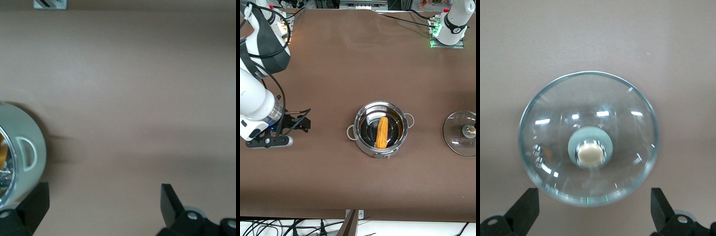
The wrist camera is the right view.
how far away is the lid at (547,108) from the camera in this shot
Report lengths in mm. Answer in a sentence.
Looking through the camera, the lid at (547,108) is about 321 millimeters away.

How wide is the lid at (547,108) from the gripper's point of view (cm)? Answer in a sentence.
For the lid at (547,108), the width is 24.6 centimeters.

